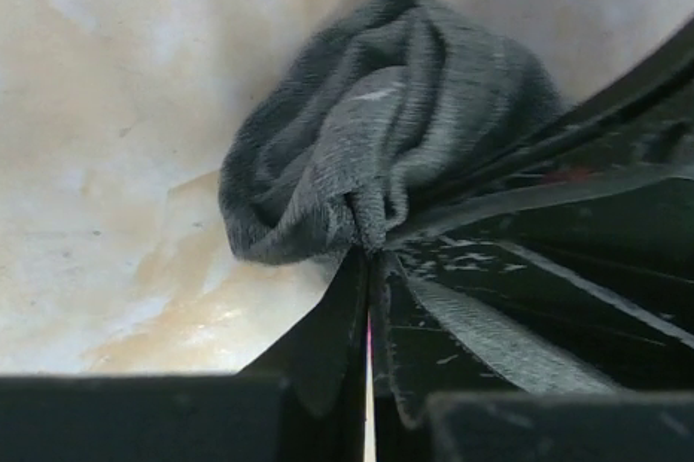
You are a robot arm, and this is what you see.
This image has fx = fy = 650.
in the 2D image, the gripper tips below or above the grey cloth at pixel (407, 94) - below
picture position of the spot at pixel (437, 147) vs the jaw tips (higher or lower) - higher
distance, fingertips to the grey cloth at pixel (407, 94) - 41 mm
